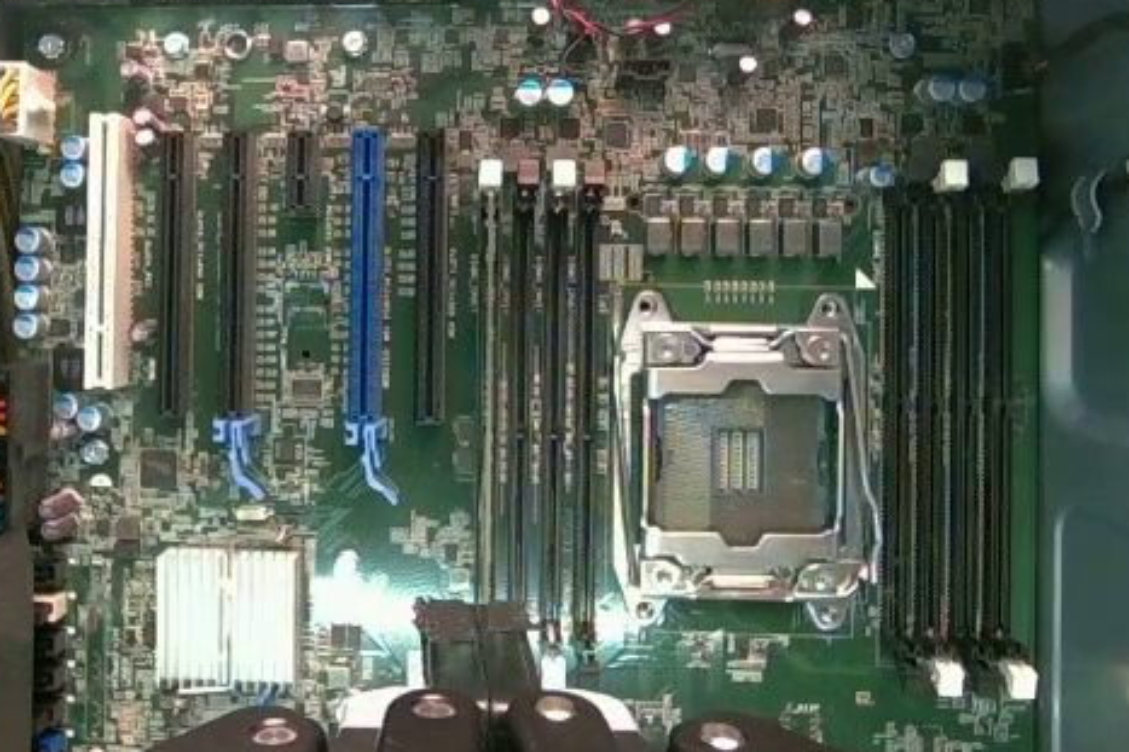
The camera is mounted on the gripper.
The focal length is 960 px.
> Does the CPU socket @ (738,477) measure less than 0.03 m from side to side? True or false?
false
